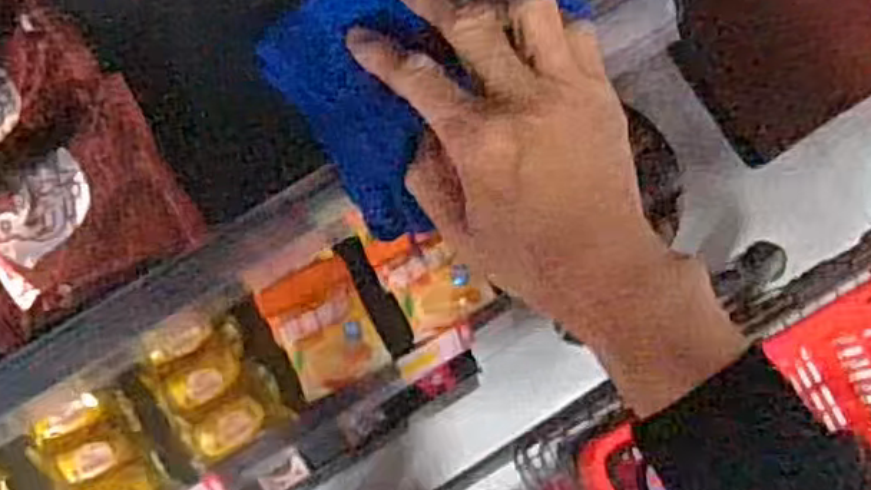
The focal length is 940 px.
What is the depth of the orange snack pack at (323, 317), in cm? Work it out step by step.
Opposite edges: (293, 269), (355, 385)
Actual size ~ 13.5 cm
Apparent size = sqrt((355 - 293)**2 + (385 - 269)**2) = 132 px
Distance = focal length * actual size / apparent size = 940 * 13.5 / 132 = 96.1 cm
